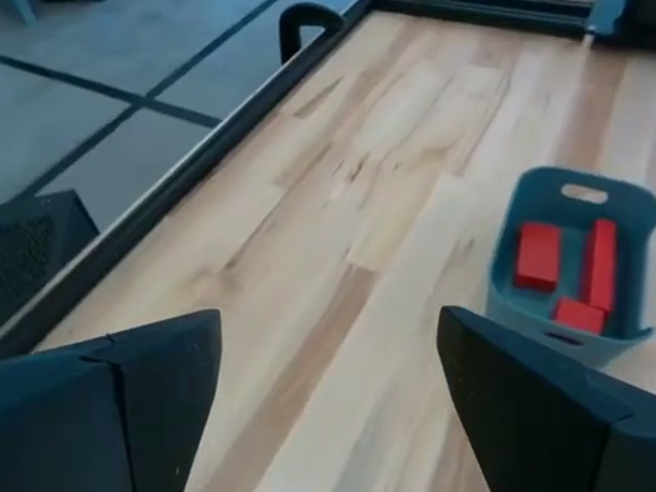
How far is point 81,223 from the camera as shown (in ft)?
3.01

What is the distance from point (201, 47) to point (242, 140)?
7.431 feet

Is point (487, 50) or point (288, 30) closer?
point (487, 50)

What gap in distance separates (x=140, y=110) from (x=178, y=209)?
191.5 cm

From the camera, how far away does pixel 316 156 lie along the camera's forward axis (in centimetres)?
53.4

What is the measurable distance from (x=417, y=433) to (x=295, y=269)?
171 mm

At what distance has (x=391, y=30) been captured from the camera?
27.98 inches

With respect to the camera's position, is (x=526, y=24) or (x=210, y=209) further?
(x=526, y=24)

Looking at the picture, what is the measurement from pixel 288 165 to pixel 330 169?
0.05 metres

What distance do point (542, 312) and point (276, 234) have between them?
0.780ft

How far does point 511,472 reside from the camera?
81 mm

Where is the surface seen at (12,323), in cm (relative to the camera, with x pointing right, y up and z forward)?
(-27.5, -6.8, 38.9)

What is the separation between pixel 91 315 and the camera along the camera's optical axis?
40.7 cm

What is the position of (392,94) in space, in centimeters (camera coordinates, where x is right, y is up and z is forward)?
(7.9, 18.9, 60.3)

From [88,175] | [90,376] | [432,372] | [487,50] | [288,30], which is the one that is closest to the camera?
[90,376]

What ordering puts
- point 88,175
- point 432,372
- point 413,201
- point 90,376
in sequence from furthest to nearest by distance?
point 88,175, point 413,201, point 432,372, point 90,376

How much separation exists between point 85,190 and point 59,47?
137.8 cm

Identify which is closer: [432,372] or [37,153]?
[432,372]

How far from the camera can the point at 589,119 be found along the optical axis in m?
0.55

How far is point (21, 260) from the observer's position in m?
0.80

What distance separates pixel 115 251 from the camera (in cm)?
44.4

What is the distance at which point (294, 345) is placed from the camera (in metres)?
0.38

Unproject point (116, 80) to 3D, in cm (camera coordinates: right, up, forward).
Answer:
(-109.5, 85.8, 236.0)
